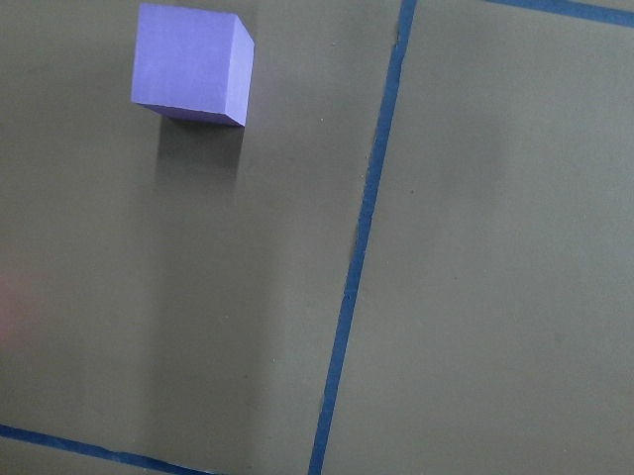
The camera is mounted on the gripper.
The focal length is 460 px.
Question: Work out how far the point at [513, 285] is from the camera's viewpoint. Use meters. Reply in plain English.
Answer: The range from the camera to the point at [513, 285] is 0.343 meters.

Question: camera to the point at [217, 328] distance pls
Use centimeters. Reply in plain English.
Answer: From where the picture was taken, the point at [217, 328] is about 35.7 centimeters away.

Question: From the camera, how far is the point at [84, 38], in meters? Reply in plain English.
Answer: Seen from the camera, the point at [84, 38] lies at a depth of 0.342 meters.

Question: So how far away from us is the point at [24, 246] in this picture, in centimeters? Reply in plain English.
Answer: The point at [24, 246] lies at roughly 35.8 centimeters from the camera.

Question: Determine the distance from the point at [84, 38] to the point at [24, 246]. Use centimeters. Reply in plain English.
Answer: The Euclidean distance from the point at [84, 38] to the point at [24, 246] measures 16.7 centimeters.

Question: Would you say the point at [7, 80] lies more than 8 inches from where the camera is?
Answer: Yep.

